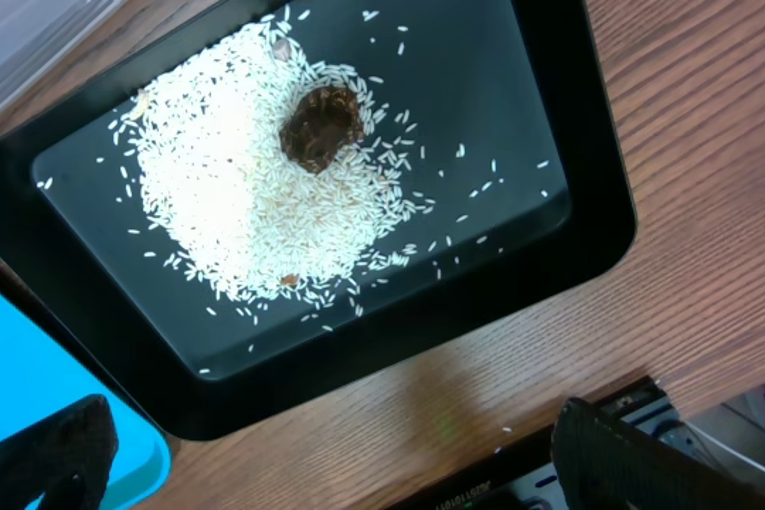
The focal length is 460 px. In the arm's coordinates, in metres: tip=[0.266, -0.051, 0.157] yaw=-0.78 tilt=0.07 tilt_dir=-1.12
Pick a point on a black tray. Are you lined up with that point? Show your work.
Black tray: pixel (560, 233)
Going straight down, the gripper lands at: (314, 186)
Gap right in the image ~ 0.136 m
Gap up in the image ~ -0.028 m
Image right, in the arm's axes = (cos(yaw), sin(yaw)) = (cos(-0.78), sin(-0.78)) = (0.711, -0.703)
Image up, in the arm's axes = (-sin(yaw), cos(yaw)) = (0.703, 0.711)
Move = gap right * image right + gap up * image up = 0.136 * (0.711, -0.703) + (-0.028) * (0.703, 0.711) = (0.077, -0.116) m
Target = tip + move = (0.266, -0.051) + (0.077, -0.116) = (0.343, -0.167) m
Distance to move = sqrt(0.077**2 + (-0.116)**2) = 0.139 m
Lined up (within 0.02 m)? 0.139 >= 0.02, so no
